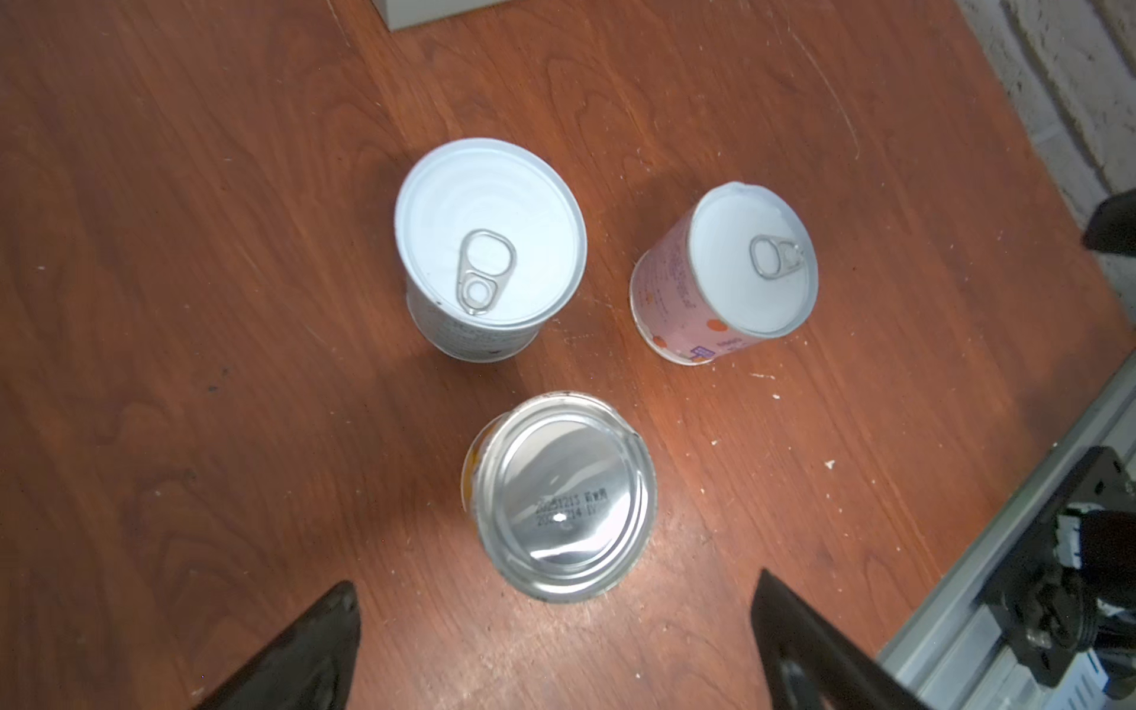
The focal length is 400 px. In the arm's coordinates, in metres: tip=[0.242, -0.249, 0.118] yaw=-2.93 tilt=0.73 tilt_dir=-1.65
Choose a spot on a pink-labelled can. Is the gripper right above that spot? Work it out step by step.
Pink-labelled can: at (723, 284)
Spot straight below the gripper: (525, 567)
Offset right in the picture ≈ 0.094 m
Offset up in the picture ≈ 0.107 m
Picture right, in the arm's axes = (cos(yaw), sin(yaw)) = (cos(-2.93), sin(-2.93)) = (-0.978, -0.210)
Picture up, in the arm's axes = (-sin(yaw), cos(yaw)) = (0.210, -0.978)
Move = offset right × picture right + offset up × picture up = 0.094 × (-0.978, -0.210) + 0.107 × (0.210, -0.978) = (-0.069, -0.124) m
Target = tip + move = (0.242, -0.249) + (-0.069, -0.124) = (0.173, -0.373) m
Distance to move = √((-0.069)² + (-0.124)²) = 0.142 m
Lined up (within 0.02 m)? 0.142 ≥ 0.02, so no
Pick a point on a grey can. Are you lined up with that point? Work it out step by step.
Grey can: at (558, 474)
Spot straight below the gripper: (525, 567)
Offset right in the picture ≈ 0.011 m
Offset up in the picture ≈ 0.026 m
Picture right, in the arm's axes = (cos(yaw), sin(yaw)) = (cos(-2.93), sin(-2.93)) = (-0.978, -0.210)
Picture up, in the arm's axes = (-sin(yaw), cos(yaw)) = (0.210, -0.978)
Move = offset right × picture right + offset up × picture up = 0.011 × (-0.978, -0.210) + 0.026 × (0.210, -0.978) = (-0.005, -0.028) m
Target = tip + move = (0.242, -0.249) + (-0.005, -0.028) = (0.237, -0.277) m
Distance to move = √((-0.005)² + (-0.028)²) = 0.028 m
Lined up (within 0.02 m)? 0.028 ≥ 0.02, so no
